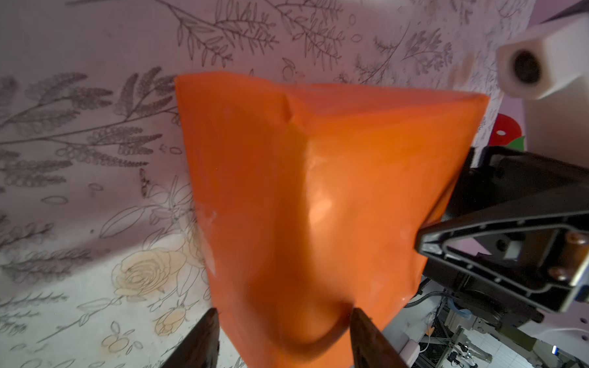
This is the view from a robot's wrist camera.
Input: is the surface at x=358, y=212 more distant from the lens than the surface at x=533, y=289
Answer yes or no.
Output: No
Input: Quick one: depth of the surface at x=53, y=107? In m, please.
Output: 0.074 m
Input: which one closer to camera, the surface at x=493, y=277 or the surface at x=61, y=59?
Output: The surface at x=61, y=59
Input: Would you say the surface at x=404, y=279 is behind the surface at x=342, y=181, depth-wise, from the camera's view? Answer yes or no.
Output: Yes
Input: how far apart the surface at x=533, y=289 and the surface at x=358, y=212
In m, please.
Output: 0.125 m
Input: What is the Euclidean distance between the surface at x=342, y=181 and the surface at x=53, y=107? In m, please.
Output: 0.101 m
